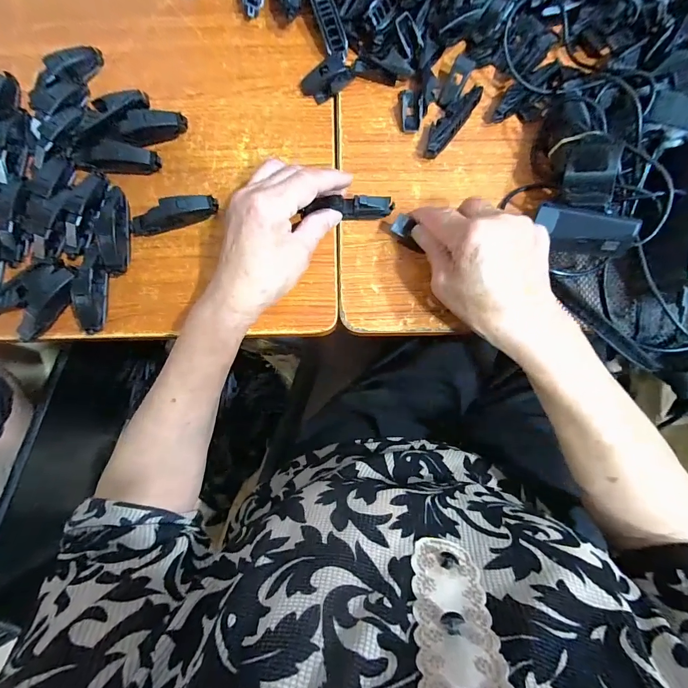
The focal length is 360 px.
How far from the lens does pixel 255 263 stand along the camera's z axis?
0.27m

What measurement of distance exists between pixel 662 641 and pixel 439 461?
0.18 meters

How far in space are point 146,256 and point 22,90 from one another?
20.9 centimetres

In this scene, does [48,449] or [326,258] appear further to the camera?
[48,449]

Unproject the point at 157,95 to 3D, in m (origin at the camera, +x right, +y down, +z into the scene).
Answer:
(-0.179, -0.239, 0.342)

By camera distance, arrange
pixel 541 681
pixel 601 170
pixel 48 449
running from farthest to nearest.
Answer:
pixel 48 449, pixel 601 170, pixel 541 681

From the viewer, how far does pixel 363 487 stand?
0.27m

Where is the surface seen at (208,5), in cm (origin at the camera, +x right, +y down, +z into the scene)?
(-13.5, -33.6, 35.3)

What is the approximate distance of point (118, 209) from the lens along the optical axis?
32.6 centimetres

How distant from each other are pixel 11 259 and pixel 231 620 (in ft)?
1.20

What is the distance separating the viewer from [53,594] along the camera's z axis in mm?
225

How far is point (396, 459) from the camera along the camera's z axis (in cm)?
32.7

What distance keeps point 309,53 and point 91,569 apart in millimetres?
462

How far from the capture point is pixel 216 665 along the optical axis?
6.54 inches

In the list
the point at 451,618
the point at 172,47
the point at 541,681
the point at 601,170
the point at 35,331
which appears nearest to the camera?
the point at 541,681

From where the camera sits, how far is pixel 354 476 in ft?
0.93

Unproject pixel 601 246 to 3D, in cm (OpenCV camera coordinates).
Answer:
(20.5, -7.8, 28.3)

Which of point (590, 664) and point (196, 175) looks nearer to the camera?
point (590, 664)

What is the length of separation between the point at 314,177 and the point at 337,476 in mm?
234

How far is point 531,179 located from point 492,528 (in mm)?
300

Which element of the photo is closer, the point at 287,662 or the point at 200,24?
the point at 287,662

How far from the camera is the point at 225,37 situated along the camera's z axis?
35.0cm

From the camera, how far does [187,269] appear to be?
330 millimetres
